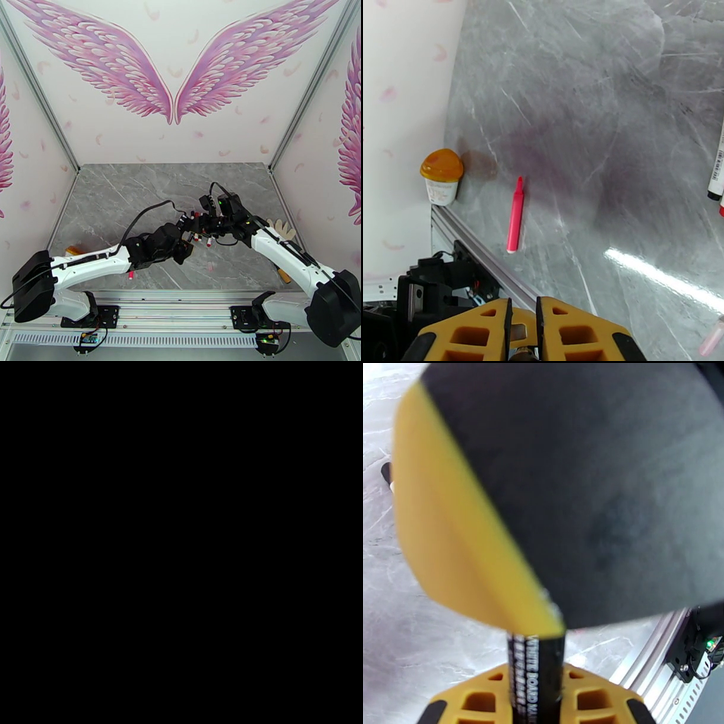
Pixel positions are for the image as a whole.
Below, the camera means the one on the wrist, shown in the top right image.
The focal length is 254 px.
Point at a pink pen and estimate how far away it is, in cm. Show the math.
Position in the image: (516, 215)
Opposite edges: (512, 252), (521, 176)
Apparent size = √((521 - 512)² + (252 - 176)²) = 77 px
Real size ≈ 12.1 cm
Depth = focal length × real size / apparent size = 254 × 12.1 / 77 = 39.9 cm
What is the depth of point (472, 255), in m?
0.526
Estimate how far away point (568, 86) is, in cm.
29.9
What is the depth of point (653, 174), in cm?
21.7
